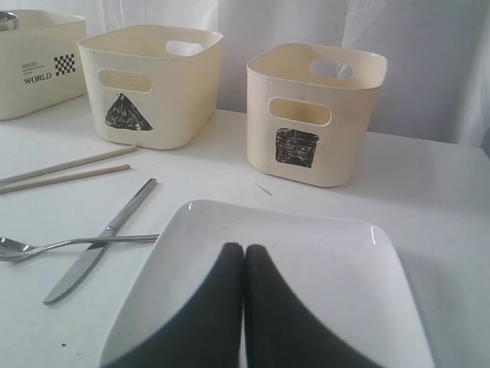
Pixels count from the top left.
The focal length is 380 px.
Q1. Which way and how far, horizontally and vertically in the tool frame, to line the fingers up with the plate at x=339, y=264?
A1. You'd move 9.9 cm right and 15.2 cm down.

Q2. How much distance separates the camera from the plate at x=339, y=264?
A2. The depth is 38.0 cm.

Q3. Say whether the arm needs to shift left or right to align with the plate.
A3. From what I can see, right.

